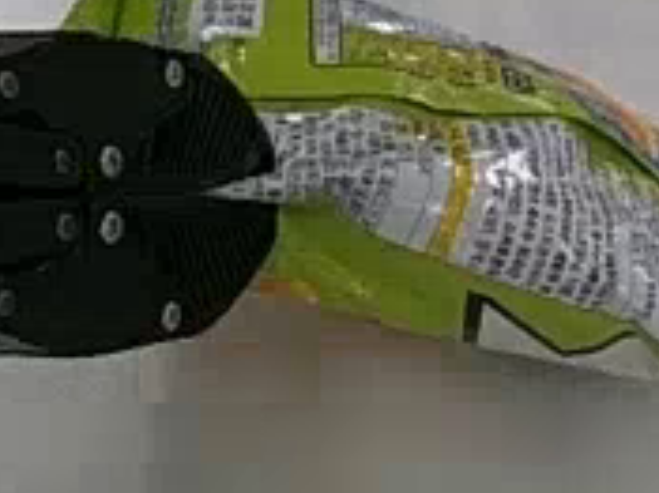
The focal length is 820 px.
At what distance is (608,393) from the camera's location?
26.4 centimetres

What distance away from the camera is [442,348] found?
0.897 feet

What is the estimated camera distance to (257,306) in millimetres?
279

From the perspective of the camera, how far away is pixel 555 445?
0.818 feet

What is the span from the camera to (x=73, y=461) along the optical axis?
23.5 cm

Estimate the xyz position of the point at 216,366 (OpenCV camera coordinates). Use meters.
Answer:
(-0.031, 0.035, 0.261)

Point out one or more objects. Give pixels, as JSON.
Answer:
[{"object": "green bag", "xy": [529, 201]}]

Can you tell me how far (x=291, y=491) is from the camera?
0.233m

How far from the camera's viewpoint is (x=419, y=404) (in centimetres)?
25.6

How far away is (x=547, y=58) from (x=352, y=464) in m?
0.279

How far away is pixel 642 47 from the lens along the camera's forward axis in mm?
465

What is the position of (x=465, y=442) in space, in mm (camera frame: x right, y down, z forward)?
(41, 59, 248)
